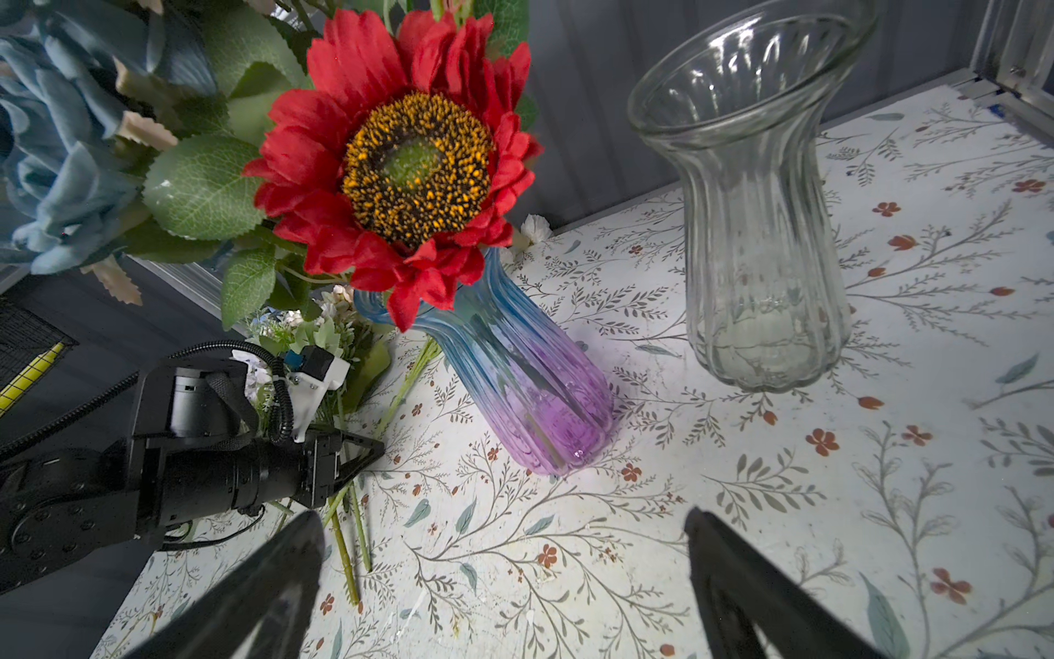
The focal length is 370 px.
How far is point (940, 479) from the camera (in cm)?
21.0
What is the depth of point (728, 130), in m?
0.150
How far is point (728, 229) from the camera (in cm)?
20.2
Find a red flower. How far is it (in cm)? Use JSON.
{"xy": [946, 586], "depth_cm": 18.8}
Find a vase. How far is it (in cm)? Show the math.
Pixel: (528, 376)
Opposite edges: (477, 405), (566, 334)
Size in the image = sqrt((566 - 477)^2 + (405 - 334)^2) = 114 px
True size: about 8.3 cm
Distance from the camera = focal length * true size / size in the image = 370 * 8.3 / 114 = 26.9 cm
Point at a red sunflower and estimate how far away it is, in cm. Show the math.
Pixel: (397, 149)
Opposite edges: (308, 89), (508, 210)
Size in the image = sqrt((508 - 308)^2 + (210 - 89)^2) = 234 px
True size: about 7.8 cm
Distance from the camera = focal length * true size / size in the image = 370 * 7.8 / 234 = 12.3 cm
